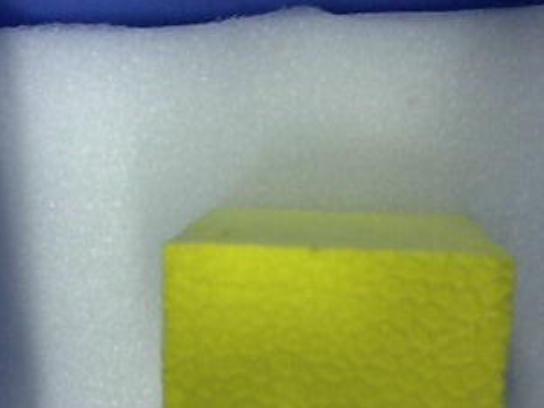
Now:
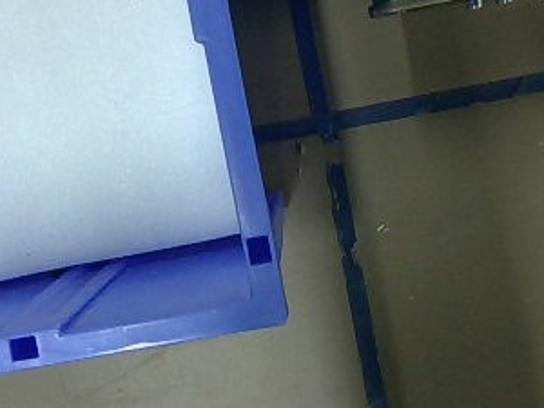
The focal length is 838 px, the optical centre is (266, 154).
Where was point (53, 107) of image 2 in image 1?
out of view
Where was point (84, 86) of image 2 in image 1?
out of view
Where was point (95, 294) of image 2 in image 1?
out of view
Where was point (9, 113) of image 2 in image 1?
out of view
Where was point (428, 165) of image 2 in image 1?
out of view
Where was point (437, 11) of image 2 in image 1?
out of view
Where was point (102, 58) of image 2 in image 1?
out of view
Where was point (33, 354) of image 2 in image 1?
out of view
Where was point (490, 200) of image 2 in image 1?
out of view
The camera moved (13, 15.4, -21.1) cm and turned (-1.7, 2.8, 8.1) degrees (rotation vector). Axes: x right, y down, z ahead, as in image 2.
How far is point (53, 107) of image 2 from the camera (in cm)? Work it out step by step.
Match in image 1: out of view, so can't triangulate
Depth ≈ 41.5 cm
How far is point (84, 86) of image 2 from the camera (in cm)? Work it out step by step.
Match in image 1: out of view, so can't triangulate
Depth ≈ 41.4 cm
